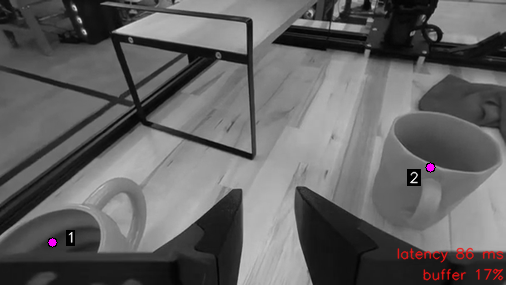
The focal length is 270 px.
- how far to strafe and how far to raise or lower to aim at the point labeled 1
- Slide 152 mm to the left and 76 mm down.
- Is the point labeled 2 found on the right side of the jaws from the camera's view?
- Yes
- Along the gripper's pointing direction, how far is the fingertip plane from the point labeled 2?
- 108 mm in the pointing direction.
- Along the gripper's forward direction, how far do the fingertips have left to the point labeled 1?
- 68 mm.
